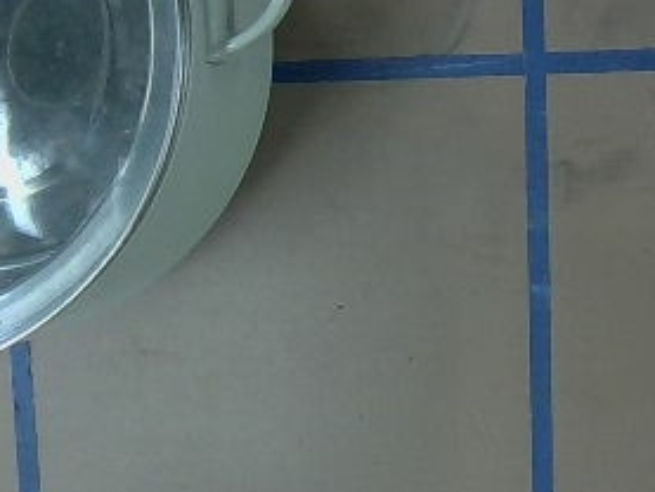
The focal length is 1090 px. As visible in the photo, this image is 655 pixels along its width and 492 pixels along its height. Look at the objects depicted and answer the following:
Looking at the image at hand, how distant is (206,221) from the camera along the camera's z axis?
0.447m

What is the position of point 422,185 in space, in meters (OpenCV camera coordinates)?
(0.043, -0.027, 0.498)

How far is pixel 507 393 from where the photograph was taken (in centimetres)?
50.6

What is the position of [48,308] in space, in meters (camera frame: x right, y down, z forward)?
(-0.092, 0.020, 0.385)

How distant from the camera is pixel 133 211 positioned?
1.244ft

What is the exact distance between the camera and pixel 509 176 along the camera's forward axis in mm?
490

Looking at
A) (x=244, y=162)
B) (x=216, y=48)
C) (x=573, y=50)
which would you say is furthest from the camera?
(x=573, y=50)

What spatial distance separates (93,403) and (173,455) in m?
0.045

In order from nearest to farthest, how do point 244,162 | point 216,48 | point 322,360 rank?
point 216,48
point 244,162
point 322,360

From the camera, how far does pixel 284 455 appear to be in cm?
53.0

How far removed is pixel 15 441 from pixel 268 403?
123 mm

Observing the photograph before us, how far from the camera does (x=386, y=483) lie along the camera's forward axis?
524 millimetres

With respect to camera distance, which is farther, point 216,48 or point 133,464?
point 133,464

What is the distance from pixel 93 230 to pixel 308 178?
14.5 centimetres

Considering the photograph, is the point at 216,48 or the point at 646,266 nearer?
the point at 216,48

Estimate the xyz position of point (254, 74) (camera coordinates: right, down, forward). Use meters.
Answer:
(-0.028, -0.065, 0.422)

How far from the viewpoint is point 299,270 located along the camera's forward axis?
515 mm

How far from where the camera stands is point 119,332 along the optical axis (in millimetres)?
535

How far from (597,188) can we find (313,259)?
13.4 centimetres

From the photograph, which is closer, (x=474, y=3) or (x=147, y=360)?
(x=474, y=3)

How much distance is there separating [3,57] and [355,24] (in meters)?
0.160

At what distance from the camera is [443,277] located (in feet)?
1.651
